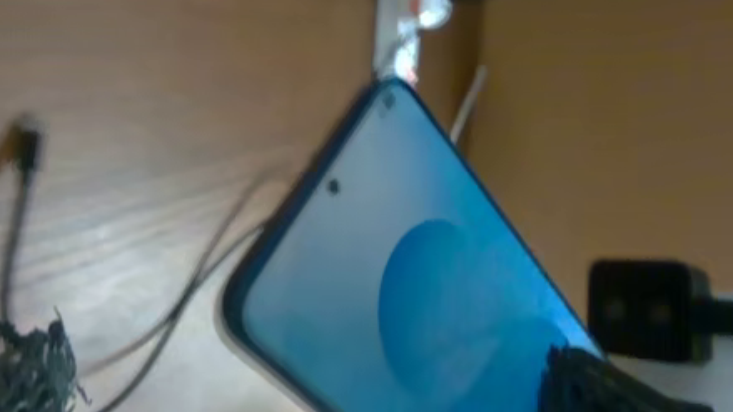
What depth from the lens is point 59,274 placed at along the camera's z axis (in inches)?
10.67

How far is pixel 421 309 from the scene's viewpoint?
141 mm

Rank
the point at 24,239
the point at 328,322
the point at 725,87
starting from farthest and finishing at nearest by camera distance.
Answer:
the point at 725,87
the point at 24,239
the point at 328,322

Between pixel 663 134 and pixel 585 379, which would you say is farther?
pixel 663 134

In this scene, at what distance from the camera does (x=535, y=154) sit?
0.904 meters

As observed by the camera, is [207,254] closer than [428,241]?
No

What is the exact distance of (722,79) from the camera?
0.759 metres

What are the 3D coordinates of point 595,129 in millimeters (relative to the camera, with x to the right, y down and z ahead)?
(345, -118, 851)

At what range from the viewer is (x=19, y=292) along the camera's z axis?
9.94 inches

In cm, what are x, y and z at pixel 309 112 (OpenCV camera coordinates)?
(-5.0, -8.1, 46.3)

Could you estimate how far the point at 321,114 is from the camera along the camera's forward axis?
48.1 centimetres

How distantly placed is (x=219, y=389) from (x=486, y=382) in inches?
12.83

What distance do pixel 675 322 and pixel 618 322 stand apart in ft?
0.071

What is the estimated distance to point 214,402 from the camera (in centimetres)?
42.8

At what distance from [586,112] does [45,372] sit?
875 millimetres

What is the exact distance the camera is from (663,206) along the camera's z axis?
0.833 metres

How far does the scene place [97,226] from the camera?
28.6 cm

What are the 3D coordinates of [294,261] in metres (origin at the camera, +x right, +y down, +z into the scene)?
(-0.015, 0.012, 0.114)

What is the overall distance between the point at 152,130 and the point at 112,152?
3.0 centimetres

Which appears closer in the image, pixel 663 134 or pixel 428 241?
pixel 428 241

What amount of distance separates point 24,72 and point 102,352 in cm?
16.7

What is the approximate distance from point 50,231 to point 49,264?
1.8 cm

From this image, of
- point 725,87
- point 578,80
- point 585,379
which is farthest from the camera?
point 578,80
